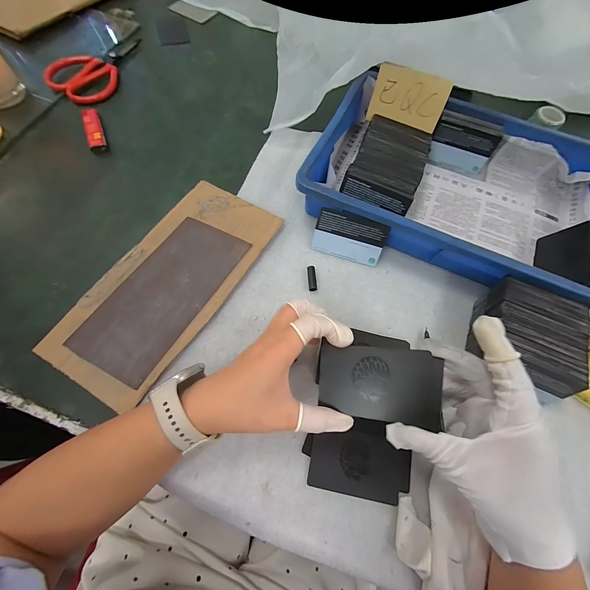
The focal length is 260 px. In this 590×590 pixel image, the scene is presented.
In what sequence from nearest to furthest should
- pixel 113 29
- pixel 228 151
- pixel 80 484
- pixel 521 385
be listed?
pixel 521 385 < pixel 80 484 < pixel 228 151 < pixel 113 29

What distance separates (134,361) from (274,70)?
52.0 cm

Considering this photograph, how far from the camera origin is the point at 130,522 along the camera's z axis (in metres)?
0.355

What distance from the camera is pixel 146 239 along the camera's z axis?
0.333 m

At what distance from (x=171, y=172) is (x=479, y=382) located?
0.436 meters

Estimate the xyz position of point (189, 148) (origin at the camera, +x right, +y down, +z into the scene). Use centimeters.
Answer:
(-15.9, -22.0, 39.6)

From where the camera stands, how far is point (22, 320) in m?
0.293

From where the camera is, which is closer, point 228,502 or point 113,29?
point 228,502

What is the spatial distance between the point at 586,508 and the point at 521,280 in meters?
0.220

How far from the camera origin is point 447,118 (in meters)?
0.368

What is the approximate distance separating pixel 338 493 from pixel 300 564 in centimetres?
19.6

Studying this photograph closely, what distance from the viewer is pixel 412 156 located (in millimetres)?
346

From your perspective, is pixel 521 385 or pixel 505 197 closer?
pixel 521 385

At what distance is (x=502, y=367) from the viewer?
0.173 meters

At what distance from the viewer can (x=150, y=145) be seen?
1.322ft

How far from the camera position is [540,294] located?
27.8 cm

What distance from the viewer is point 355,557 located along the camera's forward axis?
231 mm

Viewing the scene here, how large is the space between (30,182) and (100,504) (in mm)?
417

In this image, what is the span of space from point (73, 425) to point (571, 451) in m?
0.499

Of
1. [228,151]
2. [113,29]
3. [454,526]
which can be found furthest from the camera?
[113,29]

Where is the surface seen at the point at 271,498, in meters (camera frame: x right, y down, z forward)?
(-0.021, 0.187, 0.243)

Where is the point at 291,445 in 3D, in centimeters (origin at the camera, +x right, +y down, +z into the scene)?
(-0.3, 14.8, 25.9)
